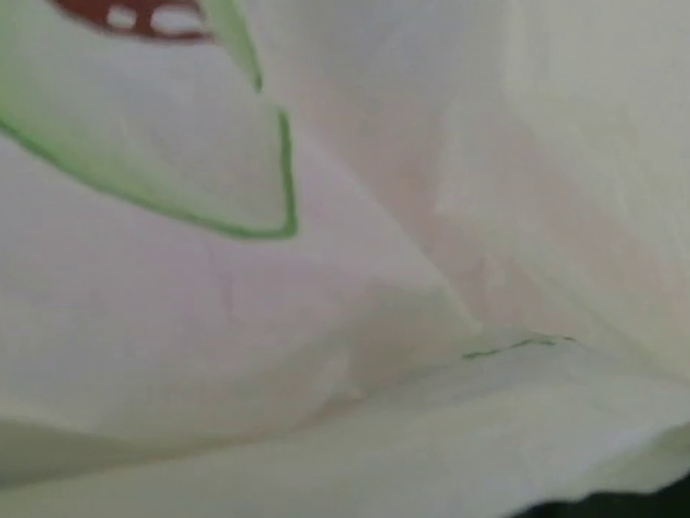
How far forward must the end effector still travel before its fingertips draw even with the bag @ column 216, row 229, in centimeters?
Approximately 6.6cm.
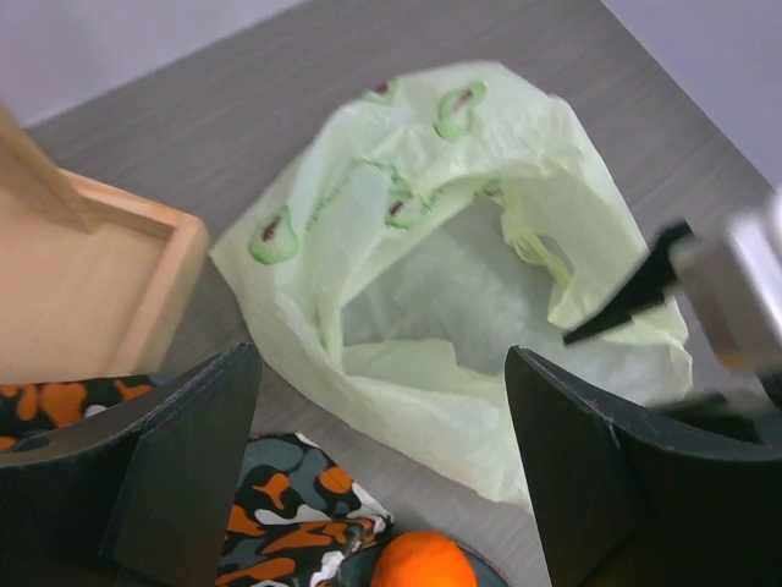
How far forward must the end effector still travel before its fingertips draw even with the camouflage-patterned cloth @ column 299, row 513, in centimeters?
Approximately 2.7cm.
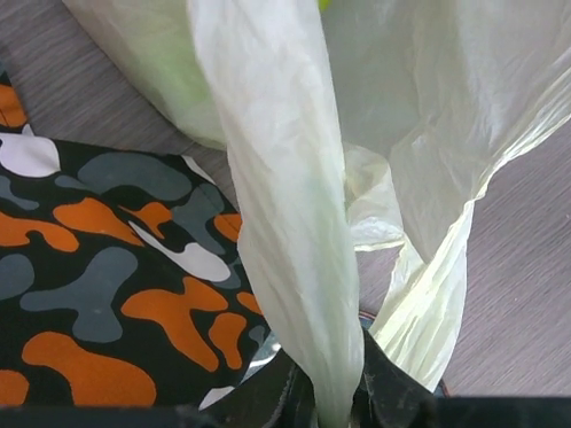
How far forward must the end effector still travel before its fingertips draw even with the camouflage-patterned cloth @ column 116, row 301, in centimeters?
Approximately 2.2cm.
